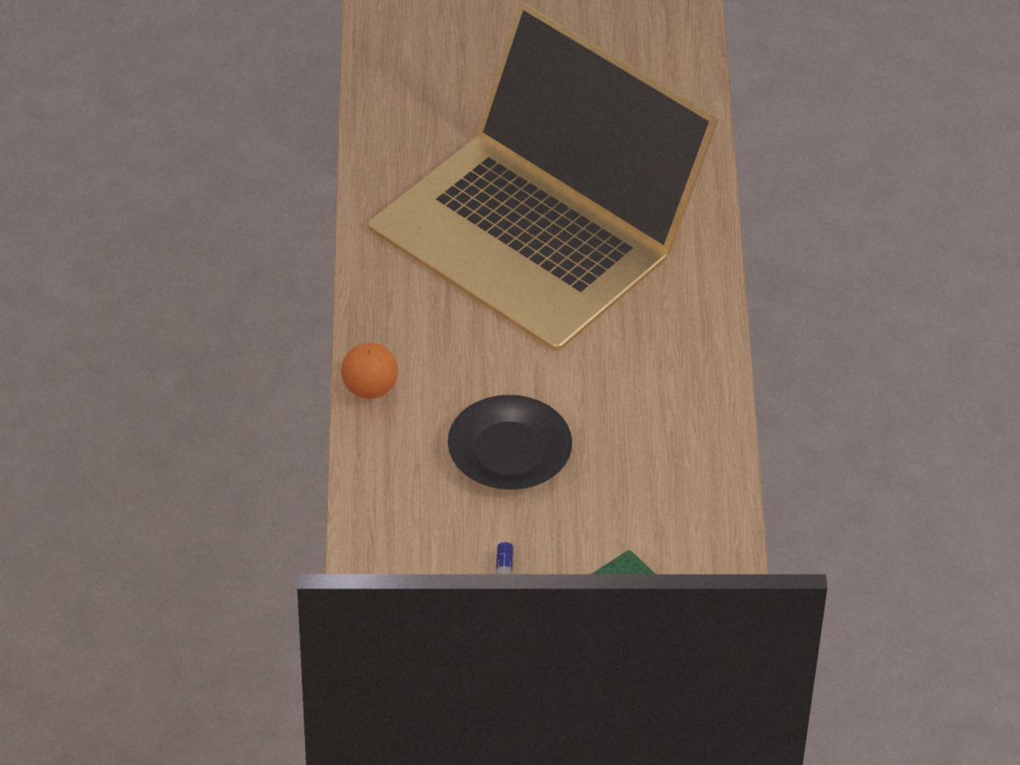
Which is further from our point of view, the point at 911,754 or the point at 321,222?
the point at 321,222

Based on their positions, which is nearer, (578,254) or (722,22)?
(578,254)

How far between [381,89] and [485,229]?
326 mm

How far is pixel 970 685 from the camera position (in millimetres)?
5306

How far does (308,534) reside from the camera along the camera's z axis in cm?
548.5

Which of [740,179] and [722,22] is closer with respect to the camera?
[722,22]

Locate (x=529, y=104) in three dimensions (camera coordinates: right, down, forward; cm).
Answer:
(2.7, -38.5, 472.1)

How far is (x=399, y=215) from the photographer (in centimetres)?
468.2

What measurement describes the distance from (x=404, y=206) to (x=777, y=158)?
4.987ft

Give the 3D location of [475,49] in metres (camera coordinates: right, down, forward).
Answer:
(-0.050, -0.482, 4.923)

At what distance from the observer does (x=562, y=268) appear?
4621 mm

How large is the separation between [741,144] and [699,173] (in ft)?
4.989

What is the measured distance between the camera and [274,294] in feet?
19.135

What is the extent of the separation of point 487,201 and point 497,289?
0.550 feet

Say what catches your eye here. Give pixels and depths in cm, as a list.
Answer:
- plate [509, 442]: 442.4 cm

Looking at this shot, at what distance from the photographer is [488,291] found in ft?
15.062

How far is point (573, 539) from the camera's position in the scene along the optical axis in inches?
170.25

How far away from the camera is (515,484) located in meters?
4.363
